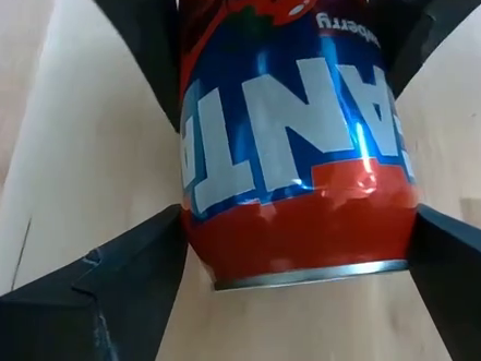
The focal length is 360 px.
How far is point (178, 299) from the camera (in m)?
0.121
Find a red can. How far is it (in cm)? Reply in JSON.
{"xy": [298, 154], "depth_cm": 7.7}
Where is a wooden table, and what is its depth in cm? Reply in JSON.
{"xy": [10, 132], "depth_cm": 13.5}
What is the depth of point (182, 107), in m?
0.100
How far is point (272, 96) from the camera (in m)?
0.081
